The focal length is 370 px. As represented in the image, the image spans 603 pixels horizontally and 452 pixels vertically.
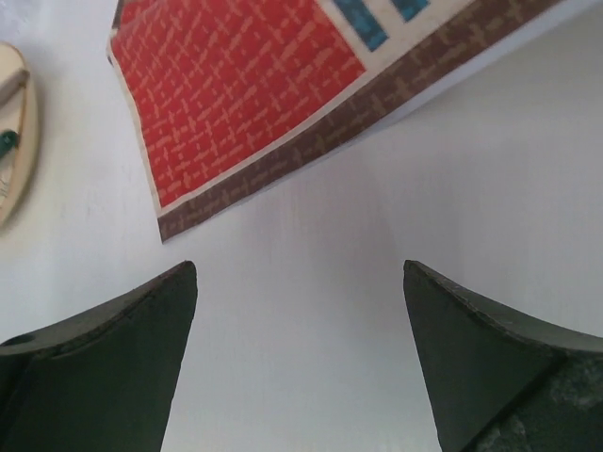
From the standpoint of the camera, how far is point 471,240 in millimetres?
154

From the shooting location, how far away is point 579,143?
0.464 feet

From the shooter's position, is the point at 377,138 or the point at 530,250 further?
the point at 377,138

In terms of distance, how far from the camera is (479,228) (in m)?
0.15

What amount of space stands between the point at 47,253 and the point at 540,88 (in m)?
0.35

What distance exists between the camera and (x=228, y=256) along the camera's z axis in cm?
21.1

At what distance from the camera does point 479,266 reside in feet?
0.50

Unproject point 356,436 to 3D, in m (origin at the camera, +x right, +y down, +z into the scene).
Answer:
(0.024, 0.095, 0.164)

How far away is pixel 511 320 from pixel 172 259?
0.642 ft

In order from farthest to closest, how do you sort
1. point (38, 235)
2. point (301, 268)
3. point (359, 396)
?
point (38, 235), point (301, 268), point (359, 396)

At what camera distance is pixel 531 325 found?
83mm

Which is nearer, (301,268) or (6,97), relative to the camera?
(301,268)

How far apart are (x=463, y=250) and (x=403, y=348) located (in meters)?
0.05

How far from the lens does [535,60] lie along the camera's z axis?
0.15m

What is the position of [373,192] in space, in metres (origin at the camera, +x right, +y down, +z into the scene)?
(0.033, -0.016, 0.177)

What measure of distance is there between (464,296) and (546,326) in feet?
0.08

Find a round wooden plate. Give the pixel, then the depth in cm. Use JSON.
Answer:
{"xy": [13, 122], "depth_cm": 30.4}

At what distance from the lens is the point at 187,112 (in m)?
0.24

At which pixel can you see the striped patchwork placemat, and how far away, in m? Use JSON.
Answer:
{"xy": [236, 85], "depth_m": 0.223}
